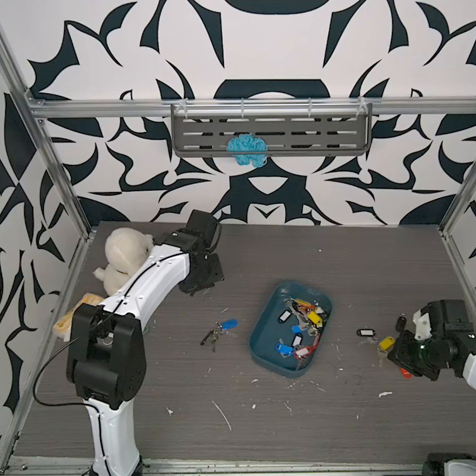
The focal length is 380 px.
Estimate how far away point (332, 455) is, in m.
0.811
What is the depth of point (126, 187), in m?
1.142
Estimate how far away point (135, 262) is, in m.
0.910
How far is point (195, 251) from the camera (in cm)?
67.8
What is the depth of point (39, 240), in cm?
101.5
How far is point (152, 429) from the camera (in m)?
0.849
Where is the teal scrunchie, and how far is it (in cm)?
(249, 150), 92.4 cm
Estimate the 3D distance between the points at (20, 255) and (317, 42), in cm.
85.7
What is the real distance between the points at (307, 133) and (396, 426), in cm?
75.2
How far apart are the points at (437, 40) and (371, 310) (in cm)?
64.6
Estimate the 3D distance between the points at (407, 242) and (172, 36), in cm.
89.6
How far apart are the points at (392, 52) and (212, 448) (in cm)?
96.2
